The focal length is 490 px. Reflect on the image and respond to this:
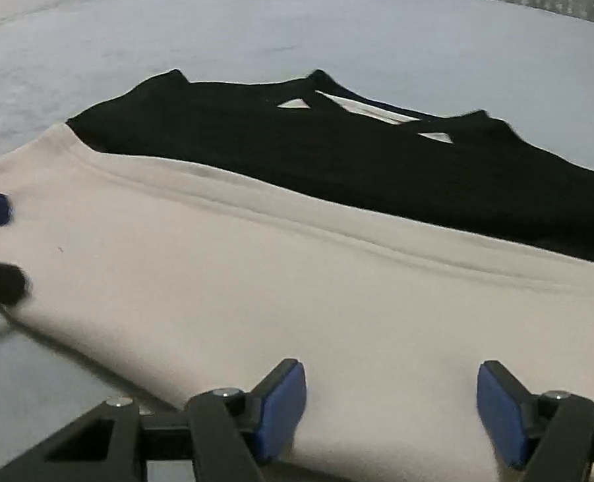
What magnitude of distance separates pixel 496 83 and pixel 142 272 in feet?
1.401

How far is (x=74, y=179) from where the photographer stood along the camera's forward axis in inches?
11.28

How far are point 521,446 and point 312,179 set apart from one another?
0.194 meters

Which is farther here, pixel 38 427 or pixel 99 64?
pixel 99 64

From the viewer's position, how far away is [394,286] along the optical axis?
7.09 inches

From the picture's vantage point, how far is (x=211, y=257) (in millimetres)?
204

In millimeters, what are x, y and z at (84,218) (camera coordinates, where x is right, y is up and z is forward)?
(-107, 12, 230)

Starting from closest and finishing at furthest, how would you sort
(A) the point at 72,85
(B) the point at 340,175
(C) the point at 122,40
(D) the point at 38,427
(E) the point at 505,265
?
(D) the point at 38,427 < (E) the point at 505,265 < (B) the point at 340,175 < (A) the point at 72,85 < (C) the point at 122,40

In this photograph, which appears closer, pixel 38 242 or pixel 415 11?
pixel 38 242

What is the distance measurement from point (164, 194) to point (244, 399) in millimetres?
180

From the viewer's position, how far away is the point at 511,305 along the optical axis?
0.538 ft

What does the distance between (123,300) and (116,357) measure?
2.9 cm

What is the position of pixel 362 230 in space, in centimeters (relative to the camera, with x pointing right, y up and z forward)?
(3.0, 0.5, 22.3)

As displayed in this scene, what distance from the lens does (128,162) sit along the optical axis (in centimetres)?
28.6

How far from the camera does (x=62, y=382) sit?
0.162 m

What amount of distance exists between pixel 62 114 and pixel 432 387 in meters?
0.395

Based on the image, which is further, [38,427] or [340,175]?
[340,175]

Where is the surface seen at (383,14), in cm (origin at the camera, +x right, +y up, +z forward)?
(14.2, 41.3, 81.4)

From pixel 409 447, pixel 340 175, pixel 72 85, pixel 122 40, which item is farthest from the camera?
pixel 122 40

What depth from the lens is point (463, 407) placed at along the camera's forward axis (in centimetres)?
13.1

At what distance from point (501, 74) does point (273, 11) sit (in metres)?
0.461

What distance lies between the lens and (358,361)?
0.151 metres

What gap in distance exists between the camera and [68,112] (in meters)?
0.401
